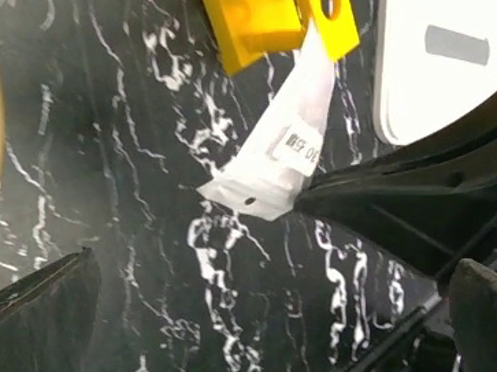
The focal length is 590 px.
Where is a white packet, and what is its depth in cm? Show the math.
Location: (258, 182)
Edge pixels: (237, 210), (335, 65)
Size in pixels = √((335 − 237)² + (210 − 65)²) = 175 px
Actual size ≈ 8.4 cm
Depth = focal length × actual size ÷ size in pixels = 590 × 8.4 ÷ 175 = 28.3 cm
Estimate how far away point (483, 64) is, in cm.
72.1
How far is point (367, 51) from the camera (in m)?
0.556
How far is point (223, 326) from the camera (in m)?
0.454
